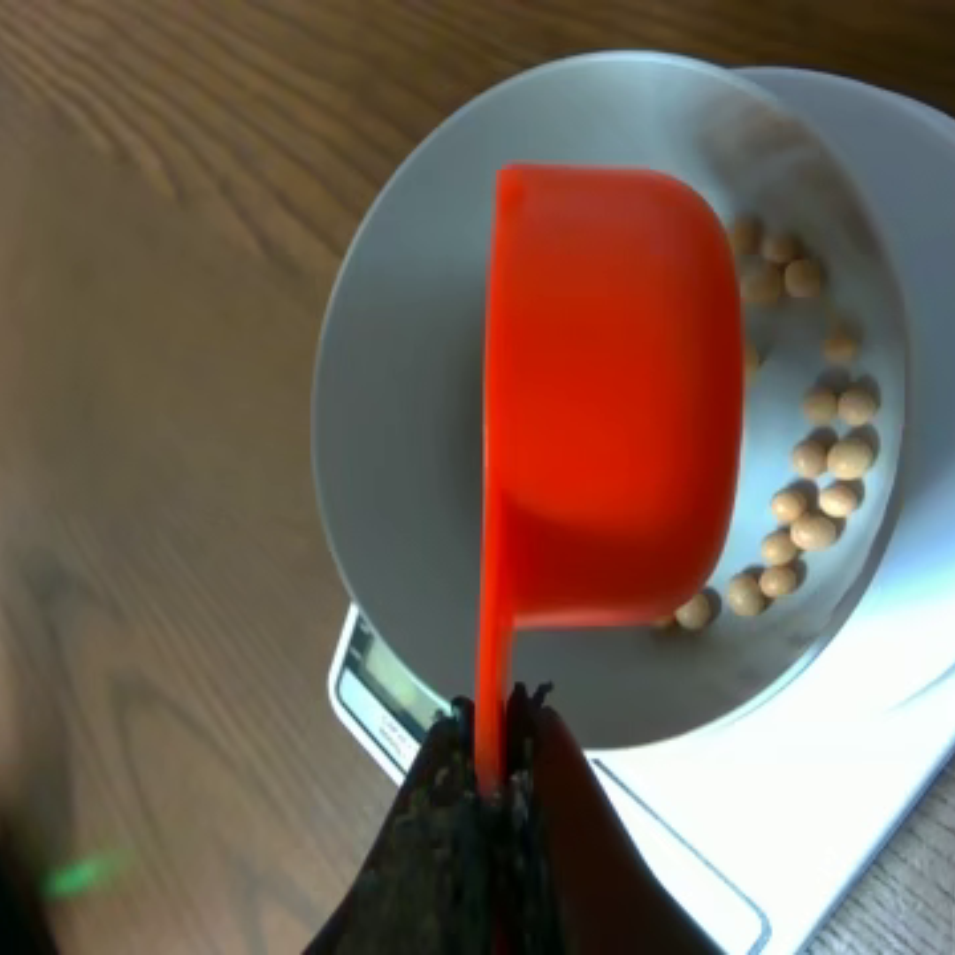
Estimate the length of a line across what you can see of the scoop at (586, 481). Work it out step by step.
Actual size ≈ 2.8 cm
Edge pixels: (484, 478), (733, 486)
Size in the image = √((733 − 484)² + (486 − 478)²) = 249 px
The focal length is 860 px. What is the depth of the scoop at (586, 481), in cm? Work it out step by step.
Distance from the camera = focal length × actual size / size in the image = 860 × 2.8 / 249 = 9.7 cm
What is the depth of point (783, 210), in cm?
15.0
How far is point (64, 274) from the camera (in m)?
0.435
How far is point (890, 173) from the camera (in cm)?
15.6
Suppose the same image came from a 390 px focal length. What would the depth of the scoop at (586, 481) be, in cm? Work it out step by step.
Distance from the camera = focal length × actual size / size in the image = 390 × 2.8 / 249 = 4.4 cm
